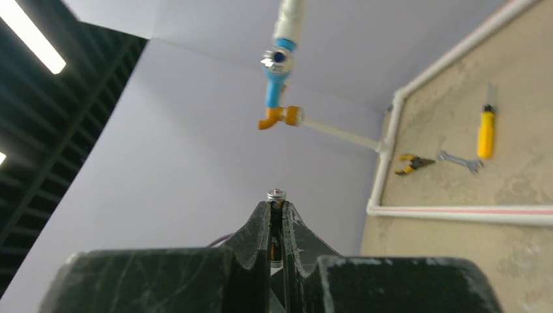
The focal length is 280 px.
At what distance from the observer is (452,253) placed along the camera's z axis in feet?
1.582

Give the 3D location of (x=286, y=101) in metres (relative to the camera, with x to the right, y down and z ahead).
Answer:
(0.017, -0.216, 1.038)

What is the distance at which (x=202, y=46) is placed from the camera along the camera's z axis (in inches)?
39.06

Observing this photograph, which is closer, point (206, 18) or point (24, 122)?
point (206, 18)

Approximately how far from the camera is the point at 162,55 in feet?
3.403

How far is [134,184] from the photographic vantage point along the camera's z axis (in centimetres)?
88.0

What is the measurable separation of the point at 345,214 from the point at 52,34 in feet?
9.273

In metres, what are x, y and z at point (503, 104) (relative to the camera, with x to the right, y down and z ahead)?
(0.375, -0.094, 0.472)

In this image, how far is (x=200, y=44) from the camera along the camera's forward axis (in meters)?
0.985

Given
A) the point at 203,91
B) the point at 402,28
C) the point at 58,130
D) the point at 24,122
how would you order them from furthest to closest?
1. the point at 58,130
2. the point at 24,122
3. the point at 203,91
4. the point at 402,28

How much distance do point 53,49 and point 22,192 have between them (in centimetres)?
130.8

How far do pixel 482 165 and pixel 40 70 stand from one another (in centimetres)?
316.5

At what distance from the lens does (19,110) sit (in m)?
2.279

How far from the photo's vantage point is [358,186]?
3.170 feet

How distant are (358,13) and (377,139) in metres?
0.459

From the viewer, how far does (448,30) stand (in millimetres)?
691

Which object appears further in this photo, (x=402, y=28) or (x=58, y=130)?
(x=58, y=130)
